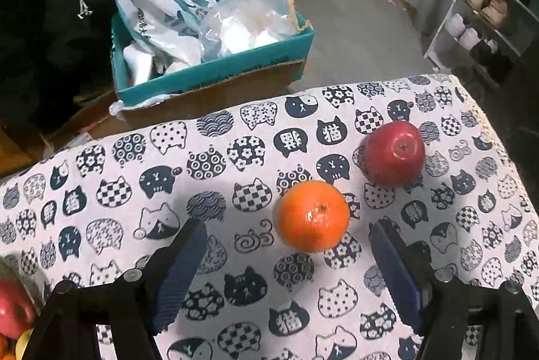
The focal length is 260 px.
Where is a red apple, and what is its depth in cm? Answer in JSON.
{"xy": [394, 154], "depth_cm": 25.9}
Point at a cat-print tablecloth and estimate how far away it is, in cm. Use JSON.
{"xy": [246, 292], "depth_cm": 22.1}
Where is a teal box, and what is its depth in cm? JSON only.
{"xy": [220, 67], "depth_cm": 39.3}
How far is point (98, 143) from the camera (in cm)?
24.5
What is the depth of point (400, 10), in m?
1.326
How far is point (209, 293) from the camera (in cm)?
21.2
